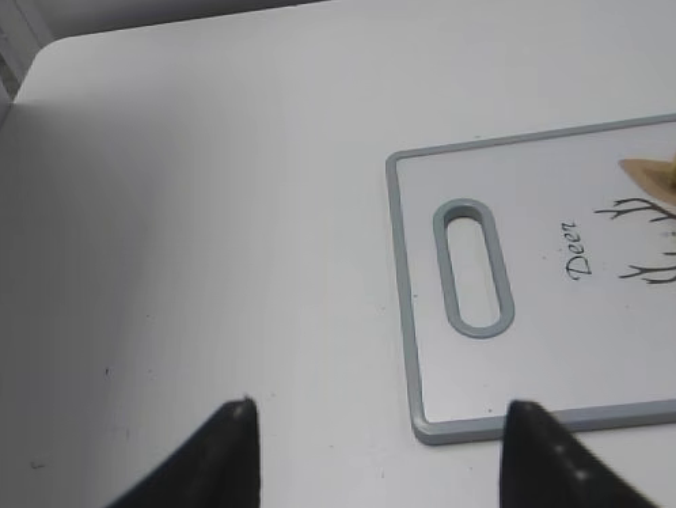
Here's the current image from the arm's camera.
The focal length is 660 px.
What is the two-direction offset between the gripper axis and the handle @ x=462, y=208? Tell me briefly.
You'd move 58 millimeters right and 42 millimeters down.
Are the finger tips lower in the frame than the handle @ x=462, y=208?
Yes.
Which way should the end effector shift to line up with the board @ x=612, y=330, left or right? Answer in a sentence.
From the hand's current position, the board is to the right.
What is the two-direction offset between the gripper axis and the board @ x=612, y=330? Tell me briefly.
It's 133 millimeters right and 88 millimeters down.
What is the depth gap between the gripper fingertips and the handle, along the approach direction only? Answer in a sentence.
The handle lies ahead of the gripper tips, along the gripper axis, by 329 millimeters.
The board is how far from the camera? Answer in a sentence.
In camera coordinates, the board has a depth of 374 millimeters.
